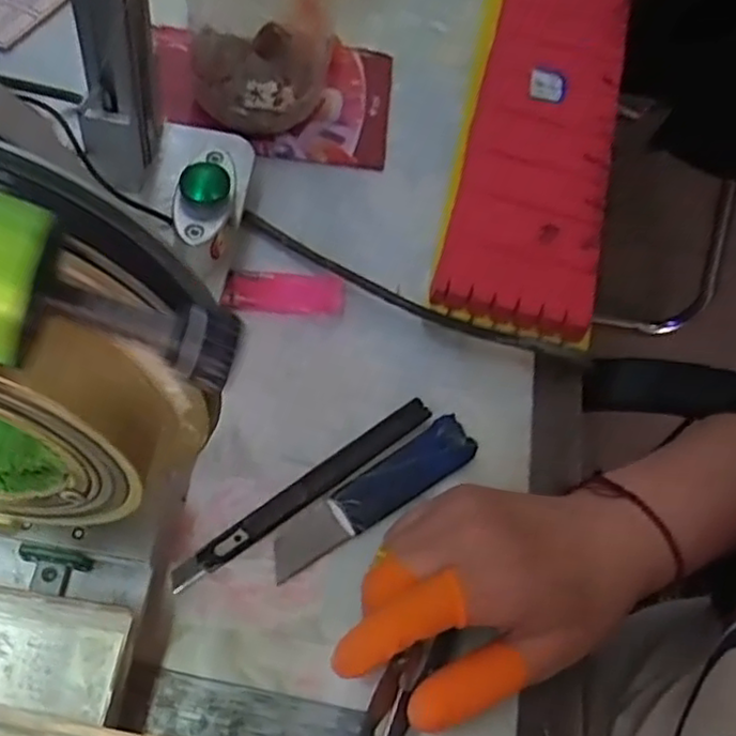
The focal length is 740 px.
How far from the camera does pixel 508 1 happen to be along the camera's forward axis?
0.463 metres

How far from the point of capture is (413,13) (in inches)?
19.55

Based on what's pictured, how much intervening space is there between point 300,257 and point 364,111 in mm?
114

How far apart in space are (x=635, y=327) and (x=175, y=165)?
937 mm

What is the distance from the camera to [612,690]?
0.344 m

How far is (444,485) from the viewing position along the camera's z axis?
13.34 inches

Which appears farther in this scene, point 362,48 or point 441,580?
point 362,48

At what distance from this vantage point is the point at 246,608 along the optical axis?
0.970 ft

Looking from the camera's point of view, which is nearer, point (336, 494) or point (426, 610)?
point (426, 610)

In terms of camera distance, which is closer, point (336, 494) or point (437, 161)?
point (336, 494)

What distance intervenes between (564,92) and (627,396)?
0.175m

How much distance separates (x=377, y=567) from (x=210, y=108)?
273mm

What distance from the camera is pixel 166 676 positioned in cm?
27.3

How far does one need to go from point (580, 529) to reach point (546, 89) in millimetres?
257

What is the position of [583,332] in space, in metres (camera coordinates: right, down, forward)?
(0.099, -0.015, 0.372)

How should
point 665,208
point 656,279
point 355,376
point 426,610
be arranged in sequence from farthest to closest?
1. point 656,279
2. point 665,208
3. point 355,376
4. point 426,610

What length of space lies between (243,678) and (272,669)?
1.2 centimetres

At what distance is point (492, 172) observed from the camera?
406 mm

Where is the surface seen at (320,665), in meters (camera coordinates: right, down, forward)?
(-0.019, 0.121, 0.290)

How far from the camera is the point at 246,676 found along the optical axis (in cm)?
28.5

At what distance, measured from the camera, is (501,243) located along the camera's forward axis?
0.388 meters

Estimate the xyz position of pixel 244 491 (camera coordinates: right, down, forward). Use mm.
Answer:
(-55, 55, 321)

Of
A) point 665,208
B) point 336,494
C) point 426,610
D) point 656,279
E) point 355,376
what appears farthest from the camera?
point 656,279
